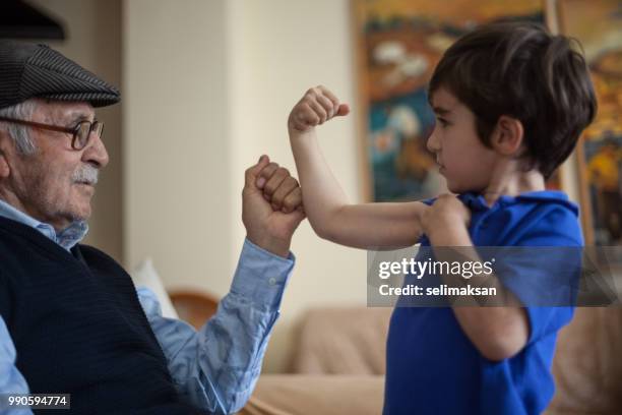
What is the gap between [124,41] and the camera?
3328 millimetres

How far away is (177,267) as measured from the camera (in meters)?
3.19

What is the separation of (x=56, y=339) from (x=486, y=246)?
66 cm

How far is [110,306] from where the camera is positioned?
1.09 metres

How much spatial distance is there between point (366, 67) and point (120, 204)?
1519 millimetres

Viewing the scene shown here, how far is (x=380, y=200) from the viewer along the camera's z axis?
10.6 ft

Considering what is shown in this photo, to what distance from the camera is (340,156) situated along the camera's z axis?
10.8 feet

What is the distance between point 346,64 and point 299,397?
1941mm

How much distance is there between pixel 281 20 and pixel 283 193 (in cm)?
240

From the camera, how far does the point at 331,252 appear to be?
10.6 ft

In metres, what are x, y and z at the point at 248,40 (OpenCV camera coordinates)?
(-0.33, -0.89, 3.44)

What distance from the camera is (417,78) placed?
326cm

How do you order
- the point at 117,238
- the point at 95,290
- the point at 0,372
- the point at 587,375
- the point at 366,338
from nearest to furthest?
1. the point at 0,372
2. the point at 95,290
3. the point at 587,375
4. the point at 366,338
5. the point at 117,238

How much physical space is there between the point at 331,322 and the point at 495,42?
2.27 m

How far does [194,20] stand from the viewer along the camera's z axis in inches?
127

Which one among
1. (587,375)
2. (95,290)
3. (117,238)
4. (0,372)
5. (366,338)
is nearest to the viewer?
(0,372)

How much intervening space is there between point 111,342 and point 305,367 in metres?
1.98

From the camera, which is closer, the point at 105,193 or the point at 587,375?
the point at 587,375

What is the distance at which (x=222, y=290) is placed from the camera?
123 inches

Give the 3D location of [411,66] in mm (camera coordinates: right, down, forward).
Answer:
(507, -713, 3273)

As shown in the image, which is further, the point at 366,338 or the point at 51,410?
the point at 366,338

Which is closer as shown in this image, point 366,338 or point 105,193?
point 366,338

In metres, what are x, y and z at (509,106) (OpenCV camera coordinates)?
(0.27, -0.14, 0.87)
